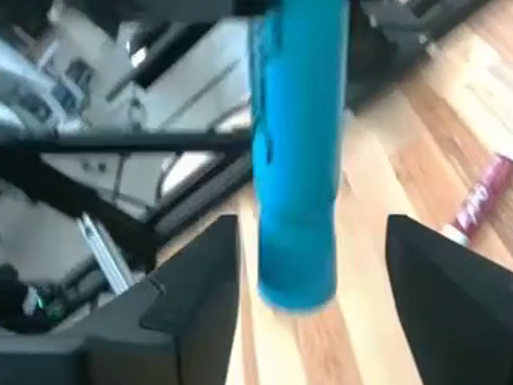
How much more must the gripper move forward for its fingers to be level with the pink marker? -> 0.202 m
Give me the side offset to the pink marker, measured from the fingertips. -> Right 0.136 m
